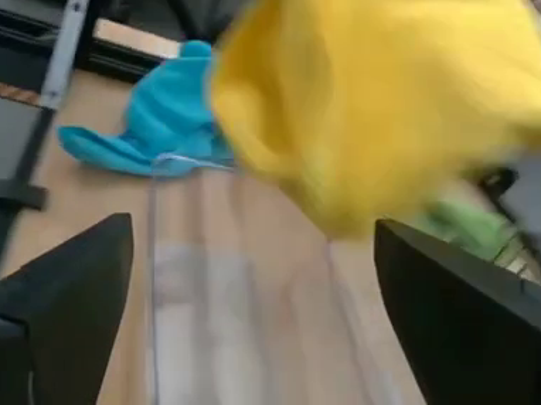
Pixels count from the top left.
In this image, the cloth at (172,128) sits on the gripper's left.
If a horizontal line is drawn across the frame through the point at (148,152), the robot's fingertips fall below it.
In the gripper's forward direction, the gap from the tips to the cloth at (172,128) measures 420 millimetres.
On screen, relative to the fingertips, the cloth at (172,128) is higher.
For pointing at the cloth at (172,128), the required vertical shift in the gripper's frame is down.
